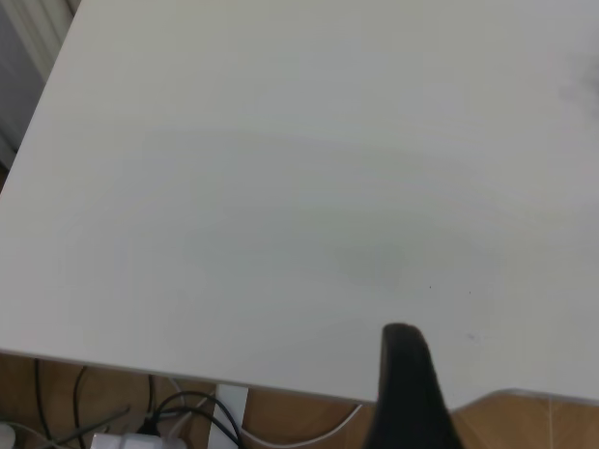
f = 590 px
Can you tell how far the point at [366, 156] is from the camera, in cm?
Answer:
55.0 cm.
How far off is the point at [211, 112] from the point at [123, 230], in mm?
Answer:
144 mm.
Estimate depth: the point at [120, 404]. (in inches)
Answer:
63.0 in.
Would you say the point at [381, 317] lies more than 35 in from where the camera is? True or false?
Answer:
False.
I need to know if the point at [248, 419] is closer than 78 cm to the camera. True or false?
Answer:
False.
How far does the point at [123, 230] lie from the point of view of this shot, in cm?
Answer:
52.5 cm.
